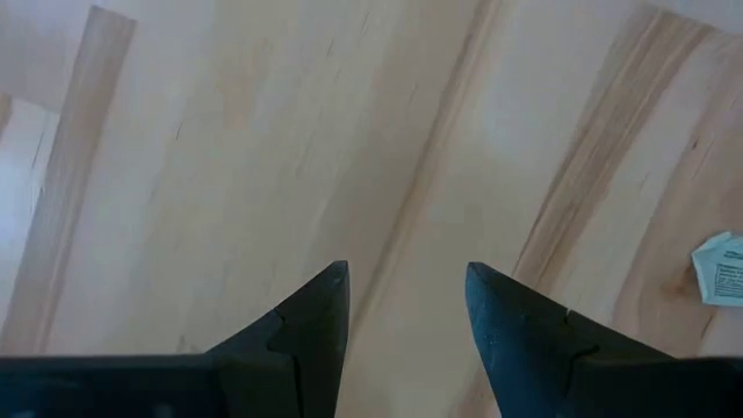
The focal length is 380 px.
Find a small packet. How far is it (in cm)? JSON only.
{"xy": [718, 256], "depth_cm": 15.4}
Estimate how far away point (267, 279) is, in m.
0.17
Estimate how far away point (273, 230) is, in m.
0.17
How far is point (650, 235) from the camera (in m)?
0.16
